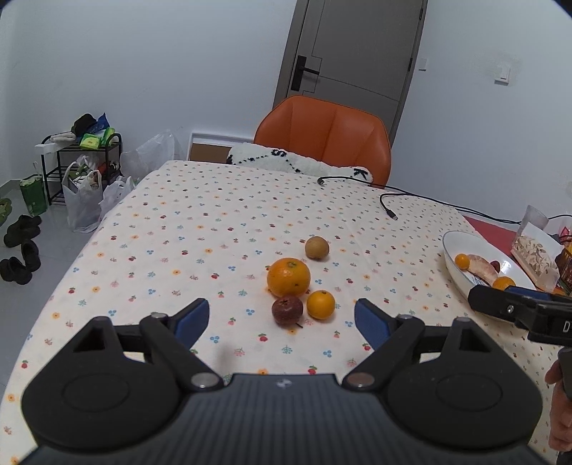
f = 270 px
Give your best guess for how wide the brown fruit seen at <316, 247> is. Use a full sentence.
A grasp on the brown fruit seen at <316, 247> requires a jaw opening of about 28 mm.
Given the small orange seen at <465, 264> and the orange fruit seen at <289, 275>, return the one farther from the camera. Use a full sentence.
Comparing the small orange seen at <465, 264> with the orange fruit seen at <289, 275>, the object at greater depth is the small orange.
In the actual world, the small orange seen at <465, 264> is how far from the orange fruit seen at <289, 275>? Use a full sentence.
The orange fruit seen at <289, 275> lies at a distance from the small orange seen at <465, 264> of about 290 mm.
